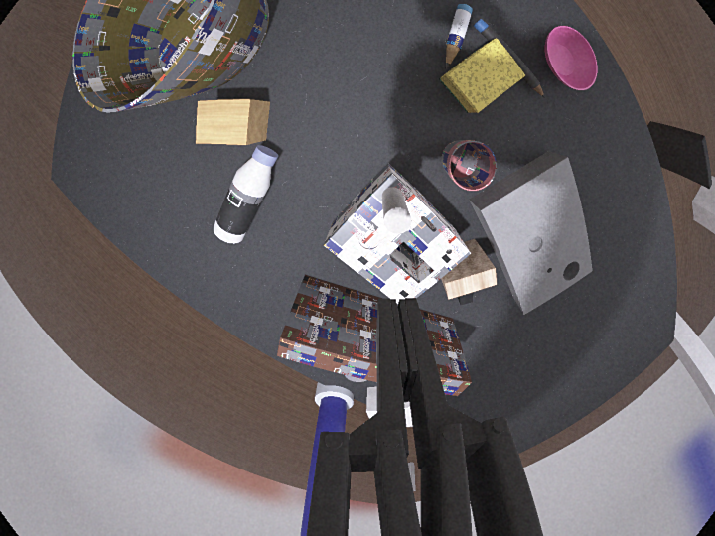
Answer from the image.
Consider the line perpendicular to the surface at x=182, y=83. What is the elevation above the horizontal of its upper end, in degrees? roughly 3°
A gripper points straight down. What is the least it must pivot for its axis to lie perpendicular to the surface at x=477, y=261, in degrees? roughly 90°
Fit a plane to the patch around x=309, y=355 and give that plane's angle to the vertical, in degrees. roughly 90°
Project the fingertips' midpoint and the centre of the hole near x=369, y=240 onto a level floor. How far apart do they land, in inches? roughly 2 in
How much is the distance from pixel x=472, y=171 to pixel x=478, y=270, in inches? roughly 5 in
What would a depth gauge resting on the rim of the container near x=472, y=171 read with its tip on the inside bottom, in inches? roughly 2 in
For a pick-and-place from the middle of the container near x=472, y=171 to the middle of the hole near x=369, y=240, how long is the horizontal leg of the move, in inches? roughly 6 in
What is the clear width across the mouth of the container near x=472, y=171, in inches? roughly 2 in
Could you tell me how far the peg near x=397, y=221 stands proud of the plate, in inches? roughly 3 in
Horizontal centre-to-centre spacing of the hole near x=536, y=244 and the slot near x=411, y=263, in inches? roughly 7 in
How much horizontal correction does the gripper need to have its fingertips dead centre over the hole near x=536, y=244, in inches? roughly 9 in
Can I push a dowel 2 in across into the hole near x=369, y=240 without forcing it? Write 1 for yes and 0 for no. 0
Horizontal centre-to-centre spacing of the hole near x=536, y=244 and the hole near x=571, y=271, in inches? roughly 4 in
